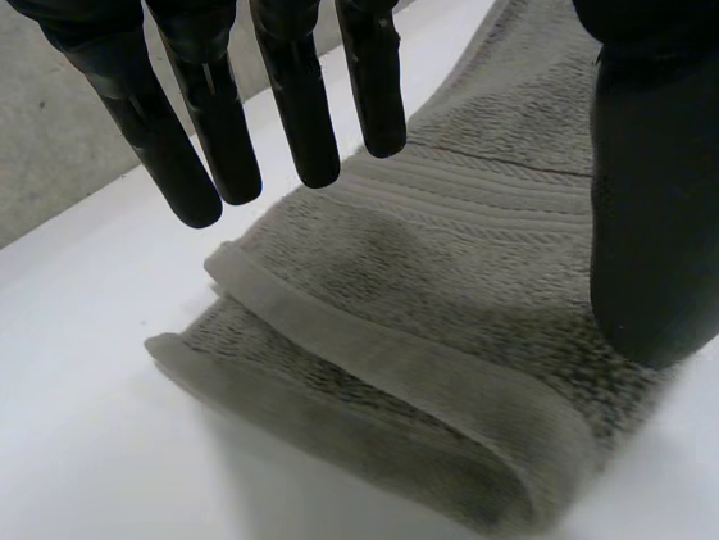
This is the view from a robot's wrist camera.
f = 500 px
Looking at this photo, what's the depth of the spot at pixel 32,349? I'd estimate 30.4 cm.
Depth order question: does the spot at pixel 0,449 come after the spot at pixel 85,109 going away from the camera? Nope.
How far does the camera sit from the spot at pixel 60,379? Depth: 26.1 cm.
